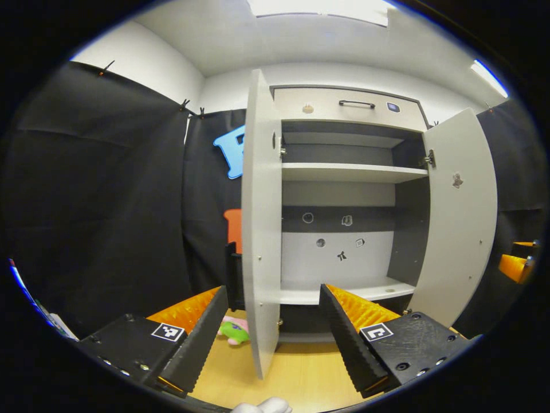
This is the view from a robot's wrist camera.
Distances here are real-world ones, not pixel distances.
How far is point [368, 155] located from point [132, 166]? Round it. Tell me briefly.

About 102 cm apart.

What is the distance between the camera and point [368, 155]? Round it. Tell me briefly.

It's 64 cm away.

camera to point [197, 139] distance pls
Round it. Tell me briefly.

Around 93 cm.

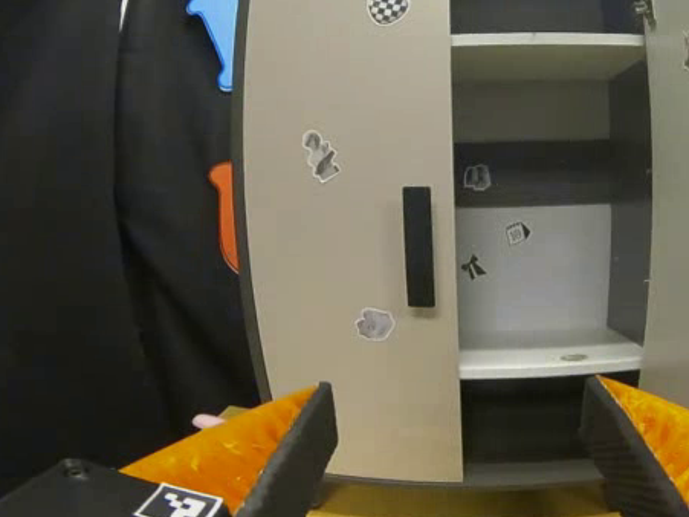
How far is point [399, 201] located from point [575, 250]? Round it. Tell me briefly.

About 39 cm apart.

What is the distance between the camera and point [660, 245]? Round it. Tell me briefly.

It's 46 cm away.

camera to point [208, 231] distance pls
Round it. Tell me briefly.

Around 110 cm.

